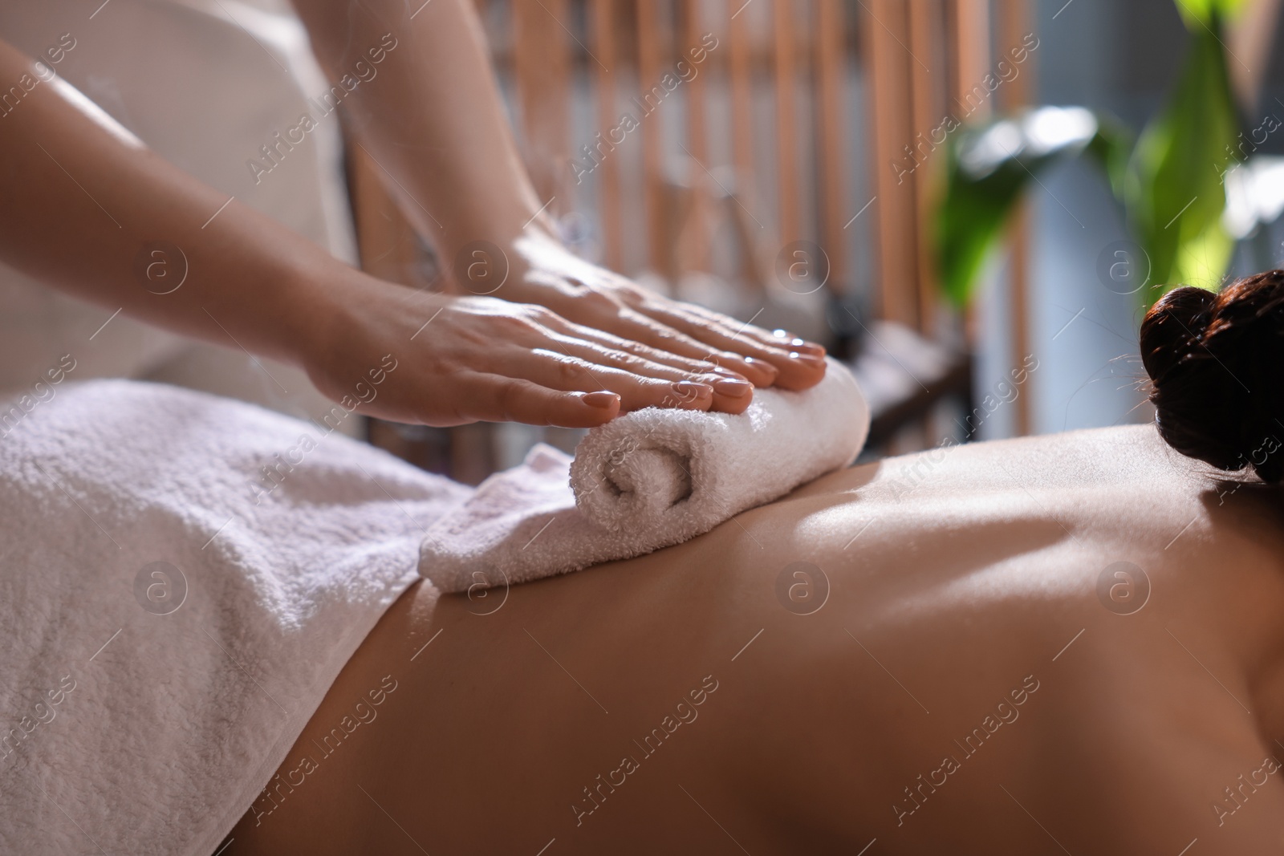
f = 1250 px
Q: What distance is the folded white towel near (644,487) from the camera at in mm? Just the number.
A: 406
Q: How much distance separates the camera from the green plant leaf near (1185,172) in mm? Just the number.
A: 984
Q: Before I do anything, I need to know how wide the green plant leaf near (1185,172) is. [mm] Just the number.
A: 74
Q: Let me check the distance from the green plant leaf near (1185,172) to the folded white towel near (644,487). [mm] Just the number.
A: 752
